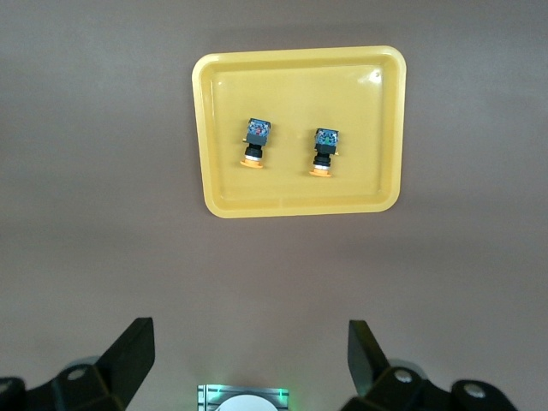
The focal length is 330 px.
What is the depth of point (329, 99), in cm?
55.0
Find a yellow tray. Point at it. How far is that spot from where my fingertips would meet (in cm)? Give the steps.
Where the fingertips would meet: at (254, 327), depth ≈ 16.4 cm
Yellow tray: at (300, 55), depth ≈ 50.9 cm
Forward = object depth − fingertip depth = 50.9 − 16.4 = 34.5 cm
Right of the fingertips ≈ 4.8 cm
Down from the fingertips ≈ -29.3 cm
Total distance = √(forward² + right² + down²) = √(34.5² + 4.8² + (-29.3)²) = 45.5 cm
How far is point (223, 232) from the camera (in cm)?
61.0
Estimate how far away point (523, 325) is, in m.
0.657
